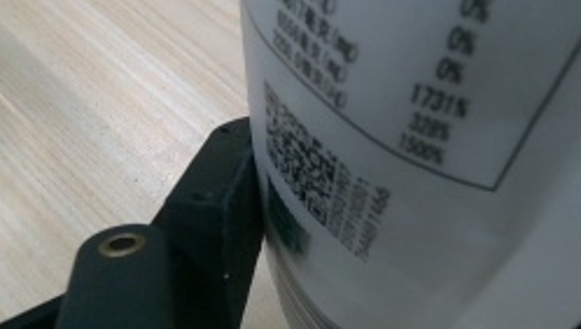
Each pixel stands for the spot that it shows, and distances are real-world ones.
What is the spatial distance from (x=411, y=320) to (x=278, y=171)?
0.03m

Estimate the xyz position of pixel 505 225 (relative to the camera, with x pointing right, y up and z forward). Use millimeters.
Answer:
(23, -7, 53)

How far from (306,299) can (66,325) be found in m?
0.04

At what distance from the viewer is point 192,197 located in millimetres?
75

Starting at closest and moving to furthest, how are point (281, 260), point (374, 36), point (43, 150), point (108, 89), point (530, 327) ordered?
point (374, 36) < point (530, 327) < point (281, 260) < point (43, 150) < point (108, 89)

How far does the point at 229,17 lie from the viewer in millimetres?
256

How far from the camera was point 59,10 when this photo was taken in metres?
0.24

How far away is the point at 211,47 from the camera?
241mm

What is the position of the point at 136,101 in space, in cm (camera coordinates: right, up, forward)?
(-6.2, 2.6, 21.4)

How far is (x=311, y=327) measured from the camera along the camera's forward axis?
0.09 metres

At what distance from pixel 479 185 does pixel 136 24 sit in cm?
22.1

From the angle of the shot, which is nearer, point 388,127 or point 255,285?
point 388,127

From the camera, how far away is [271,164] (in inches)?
2.91

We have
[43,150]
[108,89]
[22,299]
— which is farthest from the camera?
[108,89]

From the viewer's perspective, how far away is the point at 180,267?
2.98 inches

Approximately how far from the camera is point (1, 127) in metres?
0.20

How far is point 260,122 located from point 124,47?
179mm

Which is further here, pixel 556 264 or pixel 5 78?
pixel 5 78

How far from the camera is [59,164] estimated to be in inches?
7.54

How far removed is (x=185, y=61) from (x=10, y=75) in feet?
0.22

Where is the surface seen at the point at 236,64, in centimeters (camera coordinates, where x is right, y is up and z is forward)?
(-2.4, 4.7, 23.7)

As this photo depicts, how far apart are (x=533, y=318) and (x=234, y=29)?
0.702 feet

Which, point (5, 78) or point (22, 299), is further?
point (5, 78)
